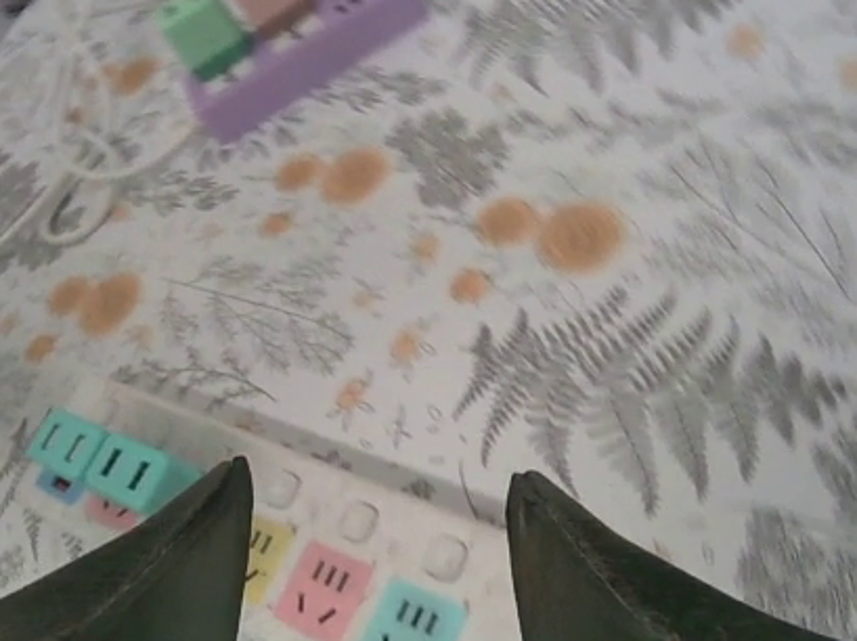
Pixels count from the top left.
**How far must I push the gripper forward so the fingertips line up with the purple strip at (x=332, y=38)? A rough figure will do.**
405 mm.

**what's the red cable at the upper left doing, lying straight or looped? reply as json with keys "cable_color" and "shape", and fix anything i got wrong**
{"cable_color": "white, not red", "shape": "looped"}

**Is the green-block plug at (x=200, y=28) less than 800 mm from the gripper's fingertips?**
Yes.

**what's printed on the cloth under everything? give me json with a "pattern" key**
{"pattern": "grey ferns and leafy sprigs with orange round spots on white"}

**In which direction and by how much should the end effector translate sideways to align with the white power strip at (x=436, y=556)? A rough figure will do.**
20 mm to the right.

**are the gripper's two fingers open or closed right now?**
open, with a gap between them

**The purple strip at (x=332, y=38), left or right of the fingertips, and how much? A rough figure will do.**
35 mm to the left.

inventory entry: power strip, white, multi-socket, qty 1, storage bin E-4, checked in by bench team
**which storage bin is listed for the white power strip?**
bin E-4

